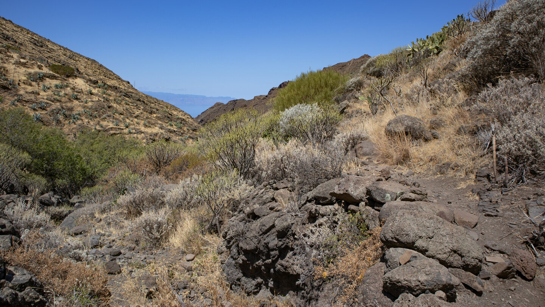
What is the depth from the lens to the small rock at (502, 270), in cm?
206.8
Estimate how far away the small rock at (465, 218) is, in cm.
271.1
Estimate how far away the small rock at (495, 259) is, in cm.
219.5
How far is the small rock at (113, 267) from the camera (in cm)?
429.7
